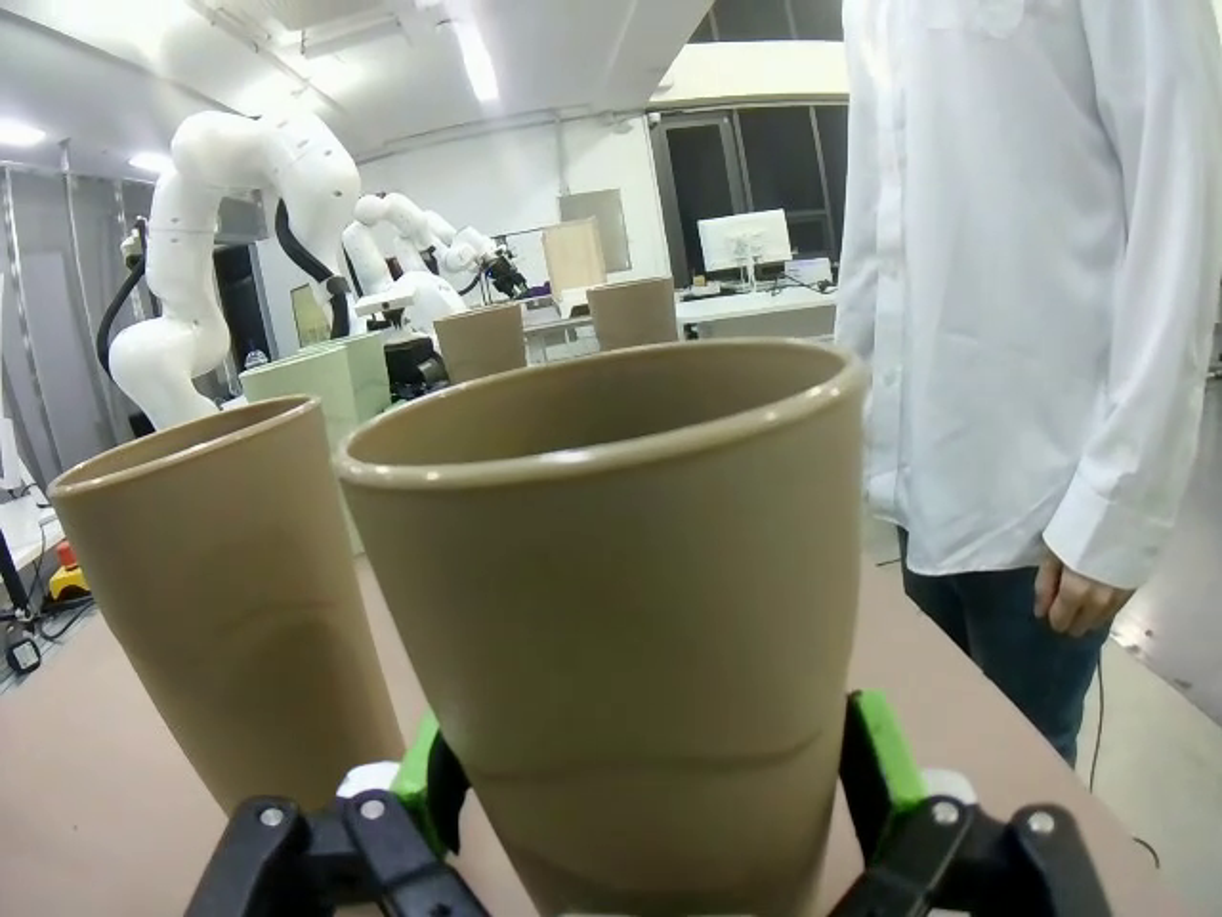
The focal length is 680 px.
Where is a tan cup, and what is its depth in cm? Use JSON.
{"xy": [602, 610], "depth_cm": 6.9}
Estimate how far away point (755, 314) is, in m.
1.85
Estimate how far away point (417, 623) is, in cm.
7.9
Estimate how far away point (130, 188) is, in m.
3.92
